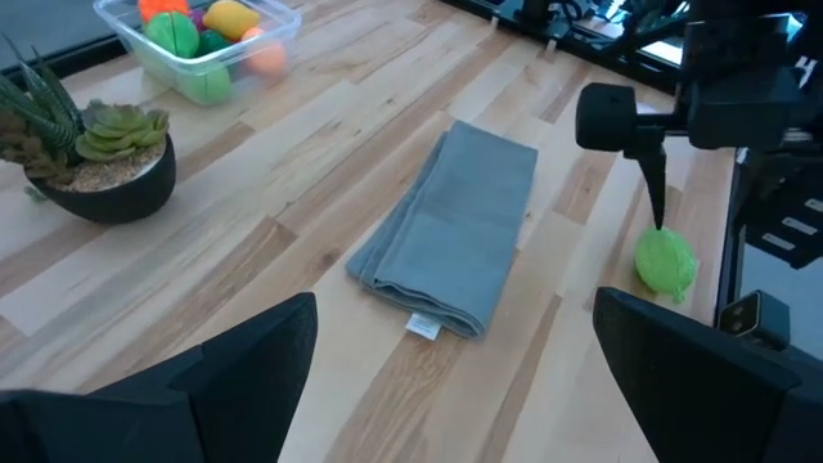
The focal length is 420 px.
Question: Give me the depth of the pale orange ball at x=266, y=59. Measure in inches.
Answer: 20

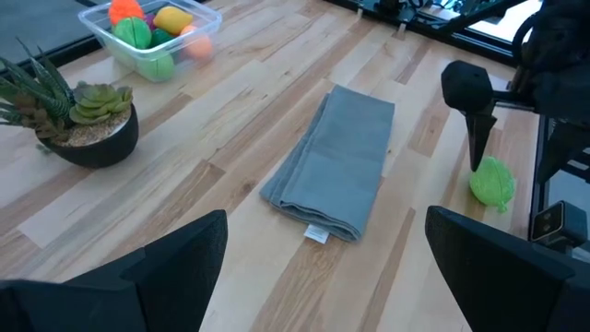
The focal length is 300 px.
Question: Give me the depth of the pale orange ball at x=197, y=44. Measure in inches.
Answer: 20

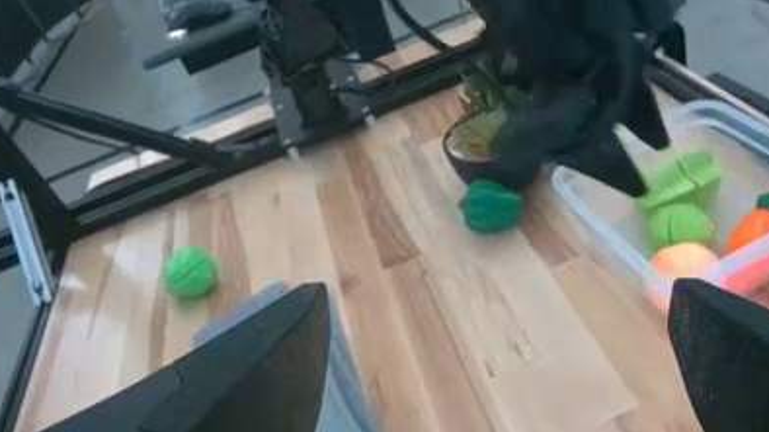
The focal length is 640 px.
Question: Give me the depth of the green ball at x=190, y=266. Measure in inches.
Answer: 25

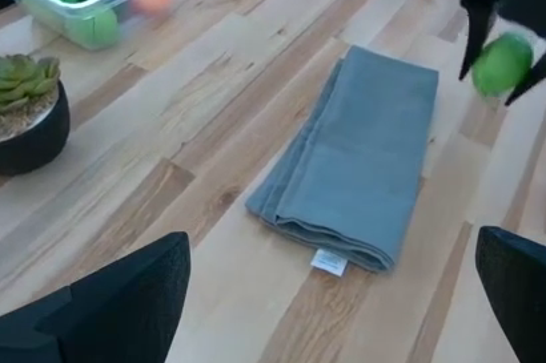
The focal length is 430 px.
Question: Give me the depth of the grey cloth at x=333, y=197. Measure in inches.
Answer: 14

